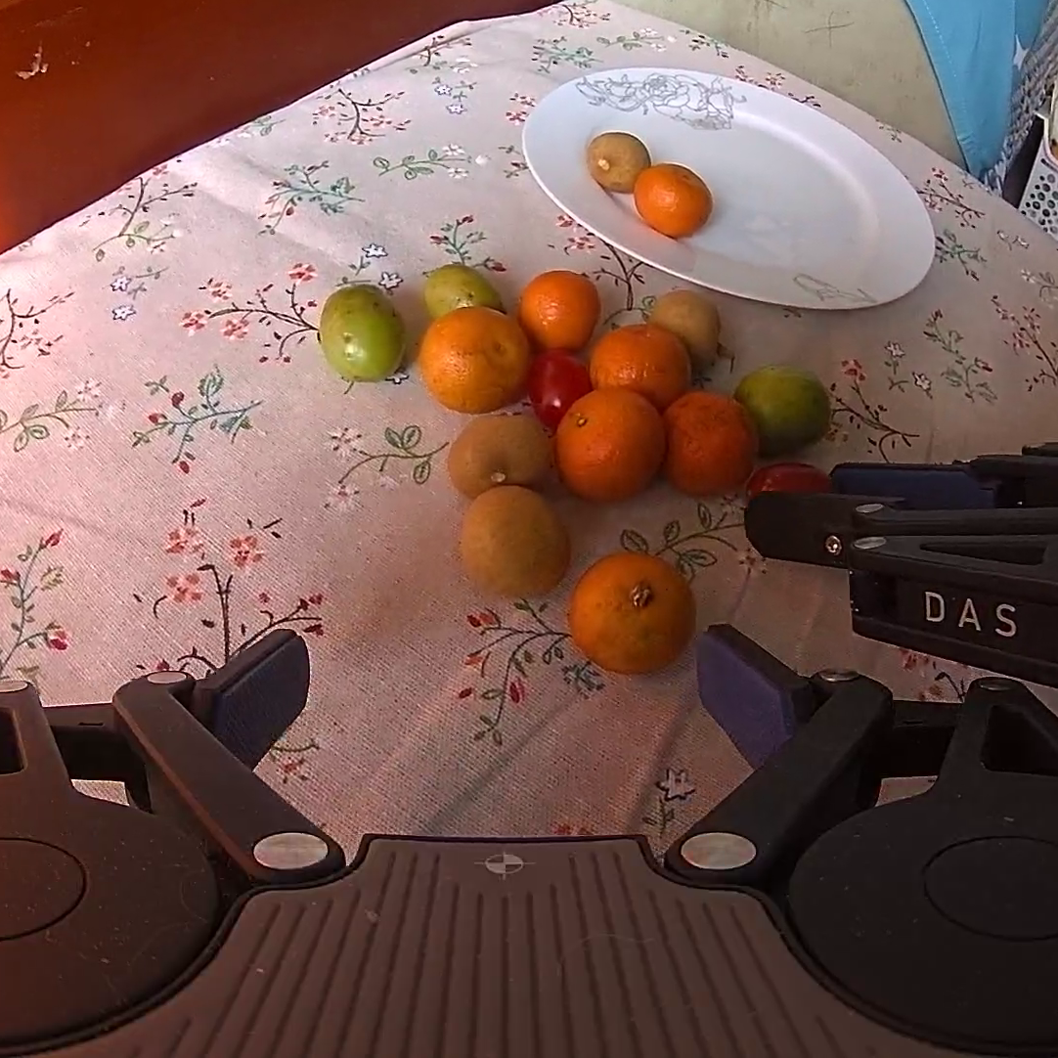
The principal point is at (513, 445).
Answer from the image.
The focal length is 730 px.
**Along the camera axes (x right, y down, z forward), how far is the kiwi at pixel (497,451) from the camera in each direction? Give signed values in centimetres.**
(-0.3, -0.3, 19.7)

